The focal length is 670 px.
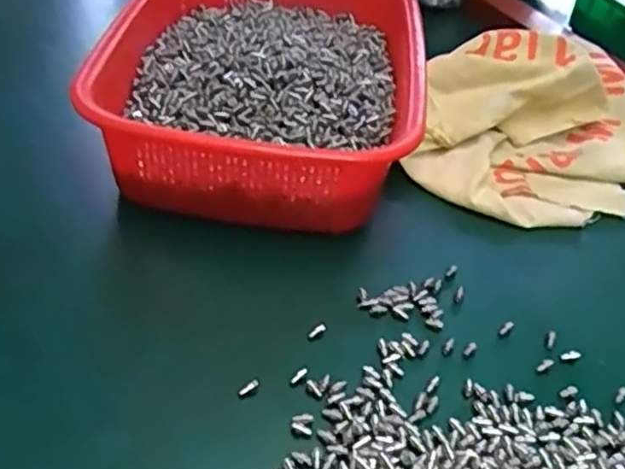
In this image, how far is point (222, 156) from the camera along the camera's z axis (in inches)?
14.71

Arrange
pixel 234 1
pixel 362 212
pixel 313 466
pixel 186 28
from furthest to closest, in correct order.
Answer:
pixel 234 1
pixel 186 28
pixel 362 212
pixel 313 466

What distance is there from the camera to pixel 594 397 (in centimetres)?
33.9

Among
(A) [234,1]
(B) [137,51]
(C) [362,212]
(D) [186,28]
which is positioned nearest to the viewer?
(C) [362,212]

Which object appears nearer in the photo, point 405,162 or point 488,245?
point 488,245

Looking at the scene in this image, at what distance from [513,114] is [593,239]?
0.116 m

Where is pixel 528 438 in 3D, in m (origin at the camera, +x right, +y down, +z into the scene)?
(0.102, 0.097, 0.314)

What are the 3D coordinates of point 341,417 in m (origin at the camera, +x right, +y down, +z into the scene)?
(0.014, 0.087, 0.315)

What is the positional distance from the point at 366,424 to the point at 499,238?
185mm

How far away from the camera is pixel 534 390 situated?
0.340 m

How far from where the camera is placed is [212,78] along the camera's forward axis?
440mm

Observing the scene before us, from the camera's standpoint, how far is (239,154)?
1.202 ft

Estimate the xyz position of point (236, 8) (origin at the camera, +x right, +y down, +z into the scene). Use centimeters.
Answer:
(-6.4, -18.9, 56.8)

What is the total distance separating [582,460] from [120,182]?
0.976 feet

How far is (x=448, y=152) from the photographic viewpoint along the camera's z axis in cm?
48.7

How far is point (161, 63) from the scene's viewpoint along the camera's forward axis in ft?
1.548

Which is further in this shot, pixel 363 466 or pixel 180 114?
pixel 180 114

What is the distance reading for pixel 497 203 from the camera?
1.484ft

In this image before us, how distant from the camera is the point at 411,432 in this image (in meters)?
0.311

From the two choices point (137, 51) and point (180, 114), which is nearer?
point (180, 114)

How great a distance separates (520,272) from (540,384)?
0.090m

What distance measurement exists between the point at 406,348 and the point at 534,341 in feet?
0.240

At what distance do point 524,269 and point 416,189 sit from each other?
0.093 m
